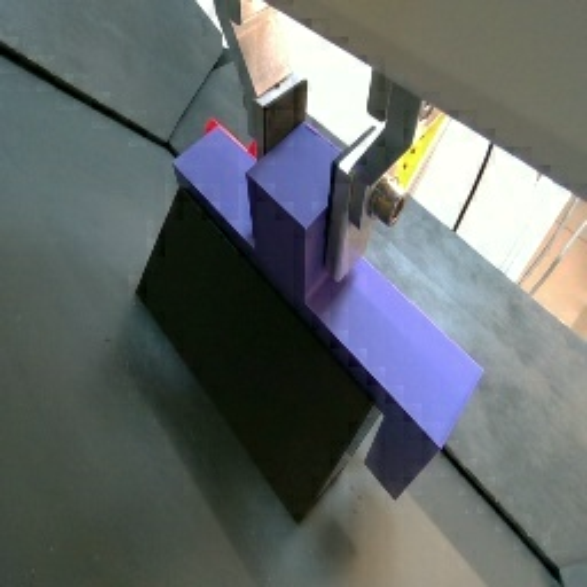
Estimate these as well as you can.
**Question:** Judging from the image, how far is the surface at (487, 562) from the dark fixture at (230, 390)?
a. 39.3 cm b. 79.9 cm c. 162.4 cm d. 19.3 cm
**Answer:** d.

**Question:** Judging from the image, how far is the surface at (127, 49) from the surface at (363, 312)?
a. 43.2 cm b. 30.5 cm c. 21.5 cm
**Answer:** a.

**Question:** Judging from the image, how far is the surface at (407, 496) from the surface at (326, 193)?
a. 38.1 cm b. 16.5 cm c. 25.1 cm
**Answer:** b.

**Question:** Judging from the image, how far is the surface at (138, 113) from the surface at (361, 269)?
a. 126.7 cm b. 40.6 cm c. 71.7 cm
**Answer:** b.

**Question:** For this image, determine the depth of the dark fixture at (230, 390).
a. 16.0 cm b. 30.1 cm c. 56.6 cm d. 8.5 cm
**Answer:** a.

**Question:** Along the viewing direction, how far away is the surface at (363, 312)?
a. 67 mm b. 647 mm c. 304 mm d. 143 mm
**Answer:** d.

